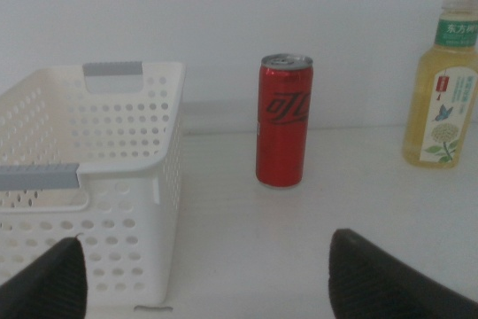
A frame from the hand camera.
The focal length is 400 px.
To move the white perforated dustbin away from the middle of the image, do I slide it right or left? Answer in JSON.

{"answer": "left"}

Trimming the picture strip by strip from its bottom, does the yellow tea bottle near (443, 89) survive longer than the white perforated dustbin? Answer in JSON.

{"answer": "yes"}

If both were identical tools, which would look larger to this wrist camera, the white perforated dustbin or the yellow tea bottle near (443, 89)? Answer in JSON.

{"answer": "the white perforated dustbin"}

Scanning the photo from the right edge inward, does the yellow tea bottle near (443, 89) show up later than the white perforated dustbin? Answer in JSON.

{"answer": "no"}

Of the statements the white perforated dustbin is nearer or the yellow tea bottle near (443, 89) is nearer, regarding closeness to the lens, which one holds? Answer in JSON.

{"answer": "the white perforated dustbin is nearer"}

To close the sideways distance to the yellow tea bottle near (443, 89), should the arm shift right or left as seen by the wrist camera? Answer in JSON.

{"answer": "right"}

